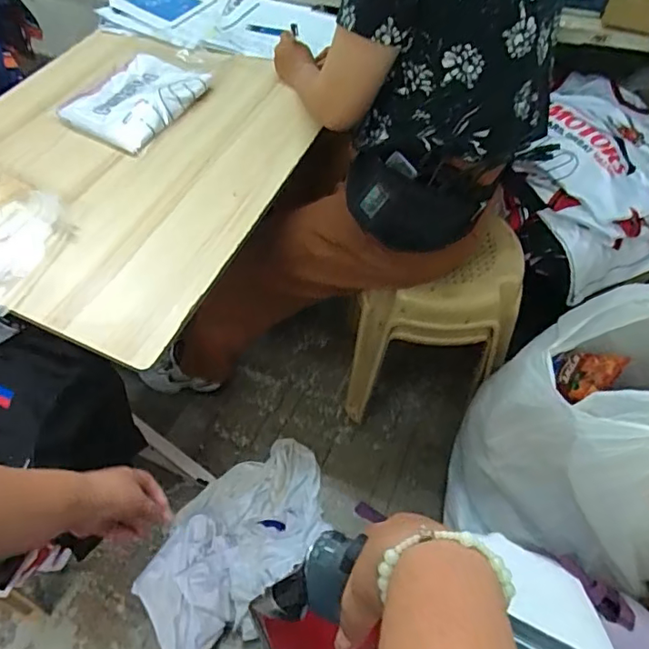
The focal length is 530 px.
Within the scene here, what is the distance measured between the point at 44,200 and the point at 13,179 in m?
0.069

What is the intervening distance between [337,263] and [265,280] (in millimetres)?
137

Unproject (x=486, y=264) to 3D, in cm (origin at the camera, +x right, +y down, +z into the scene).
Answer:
(30.4, -11.4, 102.3)

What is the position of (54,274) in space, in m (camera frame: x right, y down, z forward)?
(-0.402, -0.074, 0.759)

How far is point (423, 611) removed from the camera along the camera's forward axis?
245 millimetres

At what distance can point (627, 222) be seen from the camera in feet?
3.428

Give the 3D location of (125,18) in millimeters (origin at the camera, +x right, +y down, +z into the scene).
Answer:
(-455, -698, 1162)

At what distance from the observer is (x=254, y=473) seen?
48.70 inches

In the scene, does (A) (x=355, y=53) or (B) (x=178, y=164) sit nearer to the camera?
(A) (x=355, y=53)

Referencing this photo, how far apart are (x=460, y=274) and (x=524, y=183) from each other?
24.0 cm

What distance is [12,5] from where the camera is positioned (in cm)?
123.0

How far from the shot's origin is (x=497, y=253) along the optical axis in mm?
1031

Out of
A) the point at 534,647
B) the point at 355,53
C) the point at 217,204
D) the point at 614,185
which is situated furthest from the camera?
the point at 614,185

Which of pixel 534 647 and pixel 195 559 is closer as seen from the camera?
pixel 534 647

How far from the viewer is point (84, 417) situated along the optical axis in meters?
0.858

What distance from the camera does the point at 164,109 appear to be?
972 millimetres

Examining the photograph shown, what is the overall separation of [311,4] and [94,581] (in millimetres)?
1372

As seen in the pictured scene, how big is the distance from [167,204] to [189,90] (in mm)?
287

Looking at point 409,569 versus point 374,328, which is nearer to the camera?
point 409,569

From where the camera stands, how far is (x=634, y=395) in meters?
0.723

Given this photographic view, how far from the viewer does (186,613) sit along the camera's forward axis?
39.51 inches

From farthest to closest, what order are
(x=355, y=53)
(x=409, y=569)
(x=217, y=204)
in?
(x=217, y=204)
(x=355, y=53)
(x=409, y=569)

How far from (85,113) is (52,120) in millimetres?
65
